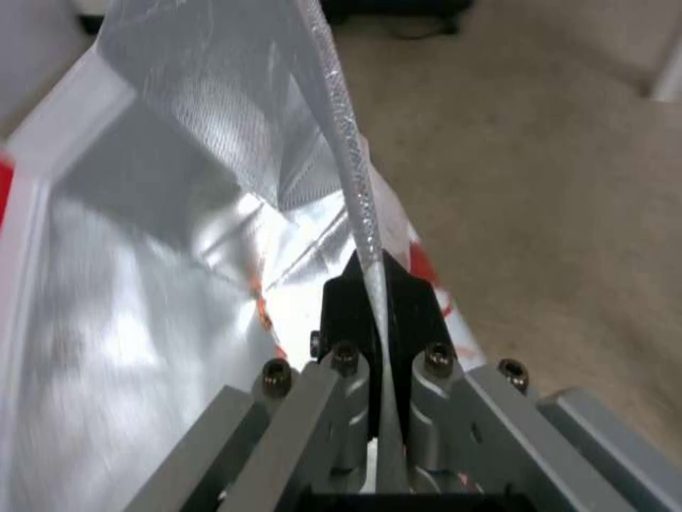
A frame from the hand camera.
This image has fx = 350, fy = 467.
Say which is nearer to the lens: the bag wall seen at column 355, row 177 or pixel column 373, row 86.
Answer:
bag wall seen at column 355, row 177
What's the z-distance of pixel column 620, row 372 from the camera in inches? Leave out the unit.
Answer:
17.4
If you stretched a string from pixel column 373, row 86 straight to the bag wall seen at column 355, row 177, how long would it be in inches? Leave out the unit.
Answer:
31.1
Of pixel column 598, row 45 and pixel column 538, row 142, which sits deeper in the scene?
Answer:
pixel column 598, row 45
Pixel column 517, row 186 closer than pixel column 563, row 378? True or false?
Answer:
false
Given 49 inches, is pixel column 637, row 82 nearer the camera than that? True or false?
Answer:
true
How long would a straight line from pixel column 620, row 372 to pixel column 517, row 186 be in inches? Leave out the unit.
Answer:
11.0
